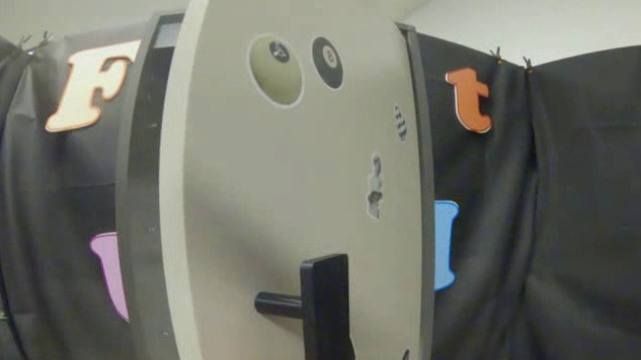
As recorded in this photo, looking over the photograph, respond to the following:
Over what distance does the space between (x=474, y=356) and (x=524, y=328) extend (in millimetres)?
252

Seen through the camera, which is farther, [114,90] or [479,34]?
[479,34]

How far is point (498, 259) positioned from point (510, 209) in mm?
206

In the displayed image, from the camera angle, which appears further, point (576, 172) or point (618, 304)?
point (576, 172)

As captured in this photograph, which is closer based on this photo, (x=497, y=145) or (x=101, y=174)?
(x=101, y=174)

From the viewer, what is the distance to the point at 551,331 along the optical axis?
86.0cm

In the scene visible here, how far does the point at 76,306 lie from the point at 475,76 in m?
1.498

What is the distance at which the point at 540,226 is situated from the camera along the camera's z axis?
103.2 cm

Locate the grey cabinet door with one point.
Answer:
[268, 220]

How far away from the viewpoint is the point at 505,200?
1.023 metres

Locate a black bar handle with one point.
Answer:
[327,332]

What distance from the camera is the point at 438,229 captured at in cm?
95.6

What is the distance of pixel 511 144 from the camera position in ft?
3.568

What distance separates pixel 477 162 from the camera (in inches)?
41.02

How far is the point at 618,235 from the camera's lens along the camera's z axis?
0.721m

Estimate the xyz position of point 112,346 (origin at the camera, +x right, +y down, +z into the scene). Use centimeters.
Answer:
(-54.8, 43.2, 62.1)

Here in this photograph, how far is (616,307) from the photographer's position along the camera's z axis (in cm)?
65.3

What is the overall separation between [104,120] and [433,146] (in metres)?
0.939

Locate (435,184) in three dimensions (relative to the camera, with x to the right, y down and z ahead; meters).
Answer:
(0.351, 0.004, 0.984)
